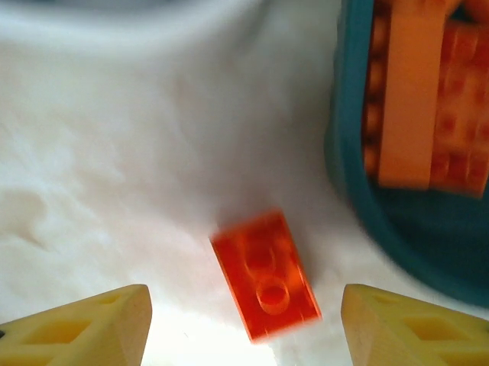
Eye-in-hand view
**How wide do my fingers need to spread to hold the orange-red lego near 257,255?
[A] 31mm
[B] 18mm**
A

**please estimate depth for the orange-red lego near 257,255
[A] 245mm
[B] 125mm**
B

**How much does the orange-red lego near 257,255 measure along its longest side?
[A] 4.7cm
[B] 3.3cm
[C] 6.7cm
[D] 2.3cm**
A

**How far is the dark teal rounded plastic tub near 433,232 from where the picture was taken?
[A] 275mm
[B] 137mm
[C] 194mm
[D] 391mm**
B

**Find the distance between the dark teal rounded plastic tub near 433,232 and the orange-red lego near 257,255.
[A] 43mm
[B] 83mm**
B

